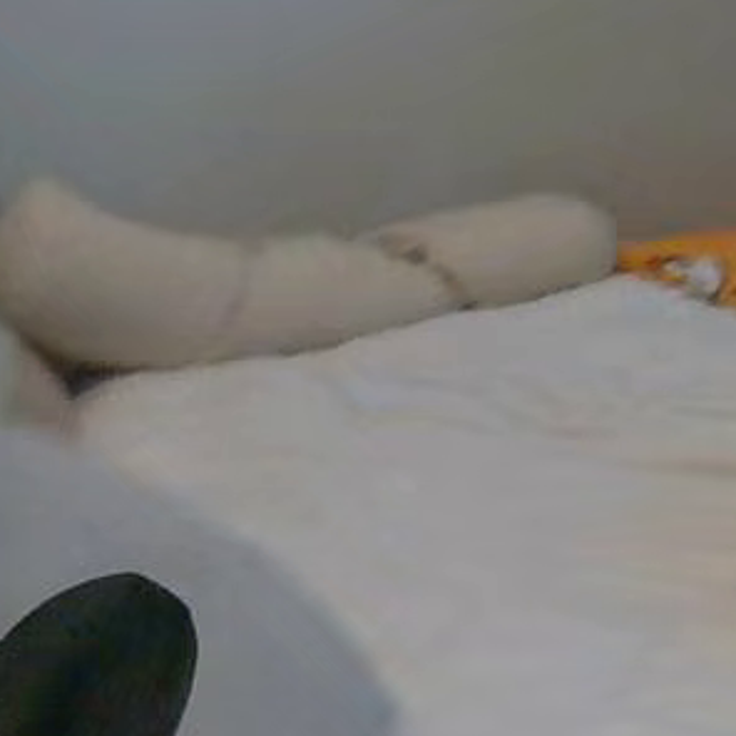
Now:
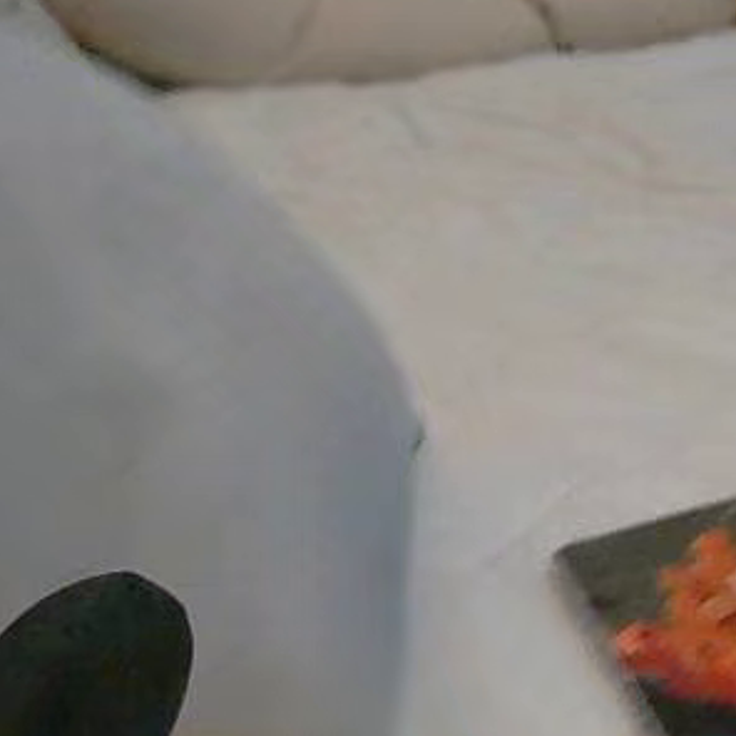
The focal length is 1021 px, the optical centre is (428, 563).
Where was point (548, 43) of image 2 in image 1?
[454, 305]
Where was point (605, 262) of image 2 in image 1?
[532, 513]
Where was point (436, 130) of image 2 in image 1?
[363, 396]
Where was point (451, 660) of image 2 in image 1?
out of view
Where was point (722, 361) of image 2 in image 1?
[650, 602]
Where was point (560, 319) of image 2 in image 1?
[500, 574]
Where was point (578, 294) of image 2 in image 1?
[512, 547]
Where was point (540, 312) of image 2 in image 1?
[481, 568]
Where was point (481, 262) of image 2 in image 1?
[420, 523]
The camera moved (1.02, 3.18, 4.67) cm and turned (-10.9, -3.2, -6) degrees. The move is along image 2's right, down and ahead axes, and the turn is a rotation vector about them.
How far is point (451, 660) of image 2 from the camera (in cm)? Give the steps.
Match in image 1: out of view, so can't triangulate
Depth by eye: about 36.3 cm
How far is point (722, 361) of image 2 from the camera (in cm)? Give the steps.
Match in image 1: (650, 602)
Lens distortion: small
Corrected for the turn = (650, 602) rotated by (10.9, 3.2, 6) degrees = (718, 433)
Shift in y = 433 - 361 = 72 px
Pixels from centre = 433 - 563 = -130 px
Depth = (focal length * move down - pixels from centre * move ahead) / shift = (1021 * 3.18 - (-130) * 4.67) / 72 = (3246.78 - (-607.1)) / 72 = 3853.88 / 72 = 53.5 cm
